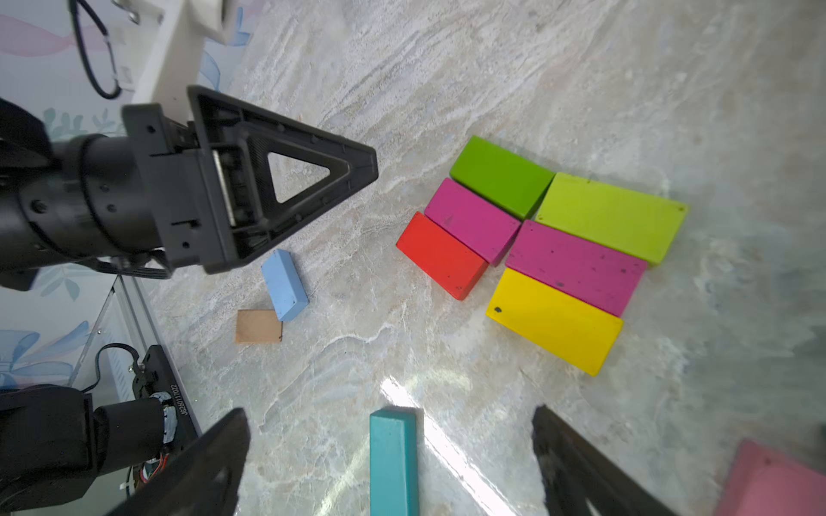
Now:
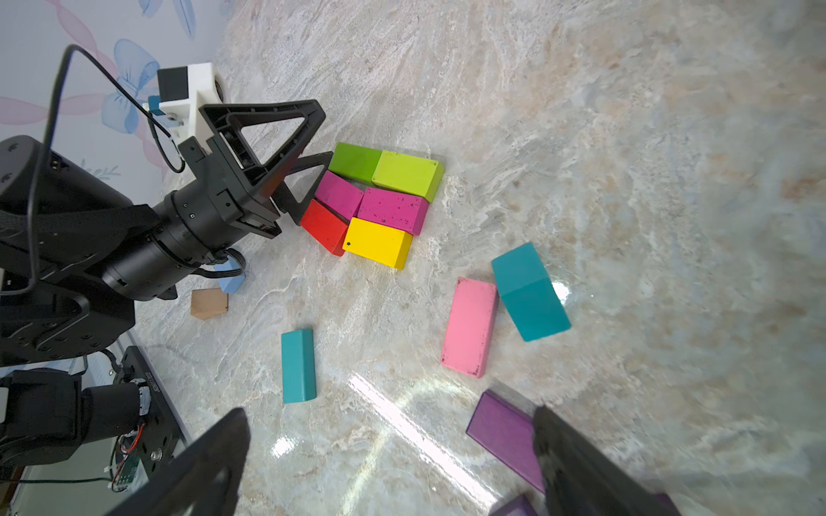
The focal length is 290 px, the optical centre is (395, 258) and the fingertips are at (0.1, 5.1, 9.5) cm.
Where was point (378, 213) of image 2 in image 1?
[548, 269]
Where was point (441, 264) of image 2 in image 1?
[688, 393]
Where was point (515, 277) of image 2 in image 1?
out of view
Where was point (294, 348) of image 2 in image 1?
[392, 444]
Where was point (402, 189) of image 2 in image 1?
[601, 241]
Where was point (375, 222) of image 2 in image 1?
[545, 283]
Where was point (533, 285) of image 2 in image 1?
out of view
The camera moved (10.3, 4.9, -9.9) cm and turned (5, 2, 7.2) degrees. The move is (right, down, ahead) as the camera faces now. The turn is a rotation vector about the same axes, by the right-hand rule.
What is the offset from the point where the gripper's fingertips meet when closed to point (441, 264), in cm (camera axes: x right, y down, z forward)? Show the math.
Same point in image 1: (688, 393)
Lens distortion: small
With the camera's turn undone = (688, 393) rotated by (-5, -2, -7.2) degrees = (695, 381)
Disparity in x = 695 − 441 = 254 px
Pixels from centre = 695 − 395 = 300 px
Depth = (focal length × move right − pixels from centre × move ahead) / disparity = (290 × 10.3 − 300 × (-9.9)) / 254 = (2987 − (-2970)) / 254 = 5957 / 254 = 23.5 cm
Right of the camera = (x − centre x) × depth / focal length = (441 − 395) × 23.5 / 290 = 3.7 cm
Down from the camera = (y − centre y) × depth / focal length = (264 − 258) × 23.5 / 290 = 0.5 cm
From the fingertips = (right, down, depth) − fingertips = (3.7, 0.5, 23.5) − (0.1, 5.1, 9.5) = (3.6, -4.6, 14.0) cm
If I closed now, would that point be between the fingertips? no
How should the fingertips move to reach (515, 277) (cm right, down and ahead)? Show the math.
Same point in image 1: out of view, so can't triangulate
Estimated depth ≈ 18.5 cm
Right of the camera = (x − centre x) × depth / focal length = (515 − 395) × 18.5 / 290 = 7.7 cm
Down from the camera = (y − centre y) × depth / focal length = (277 − 258) × 18.5 / 290 = 1.2 cm
From the fingertips = (right, down, depth) − fingertips = (7.7, 1.2, 18.5) − (0.1, 5.1, 9.5) = (7.6, -3.9, 9.0) cm
If I closed now, would that point be between the fingertips? no
